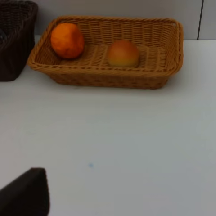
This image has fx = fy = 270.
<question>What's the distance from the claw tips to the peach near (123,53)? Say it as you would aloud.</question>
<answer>forty-five centimetres</answer>
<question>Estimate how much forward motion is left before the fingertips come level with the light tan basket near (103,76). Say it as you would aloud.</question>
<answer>thirty-nine centimetres</answer>
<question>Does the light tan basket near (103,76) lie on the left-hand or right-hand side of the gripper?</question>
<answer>left</answer>
